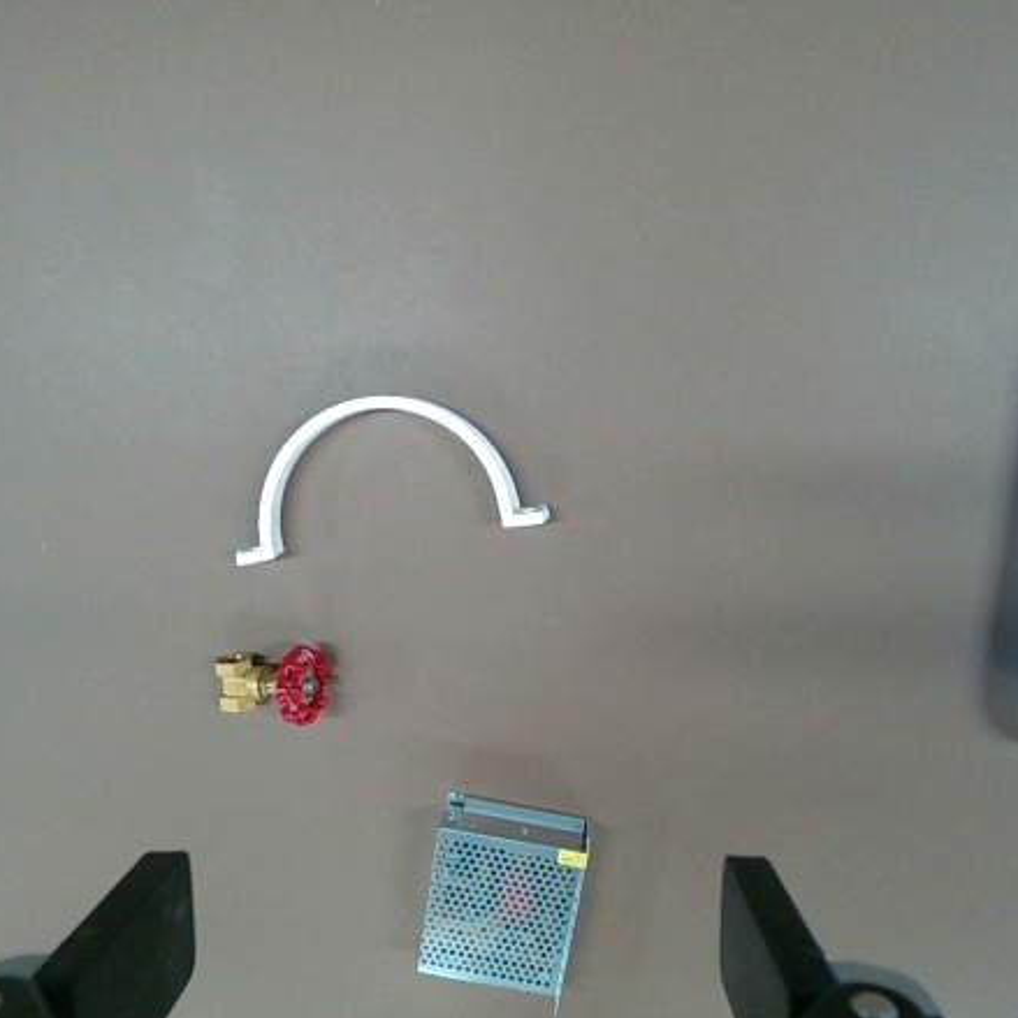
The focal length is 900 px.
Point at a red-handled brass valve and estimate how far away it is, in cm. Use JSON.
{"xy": [297, 682], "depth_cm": 56.7}
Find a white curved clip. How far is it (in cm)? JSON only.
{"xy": [518, 515], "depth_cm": 55.1}
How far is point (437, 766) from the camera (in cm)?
61.4
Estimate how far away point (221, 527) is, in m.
0.591
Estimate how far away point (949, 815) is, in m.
0.593
